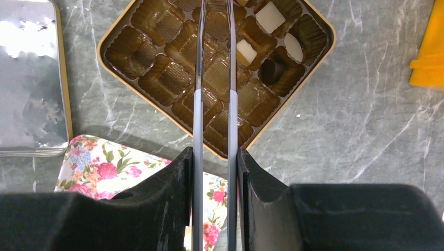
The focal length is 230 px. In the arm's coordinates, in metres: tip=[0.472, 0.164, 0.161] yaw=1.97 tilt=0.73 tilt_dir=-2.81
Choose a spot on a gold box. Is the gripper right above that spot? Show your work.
Gold box: pixel (157, 79)
Spot straight below the gripper: (215, 123)
Gap right in the image: about -0.069 m
Gap up in the image: about 0.054 m
Image right, in the arm's axes = (cos(yaw), sin(yaw)) = (cos(1.97), sin(1.97)) = (-0.389, 0.921)
Image up, in the arm's axes = (-sin(yaw), cos(yaw)) = (-0.921, -0.389)
Move = gap right * image right + gap up * image up = -0.069 * (-0.389, 0.921) + 0.054 * (-0.921, -0.389) = (-0.023, -0.085) m
New position = tip + move = (0.472, 0.164) + (-0.023, -0.085) = (0.449, 0.079) m
Length of the move = sqrt((-0.023)^2 + (-0.085)^2) = 0.088 m
Lined up (within 0.02 m)? 0.088 >= 0.02, so no
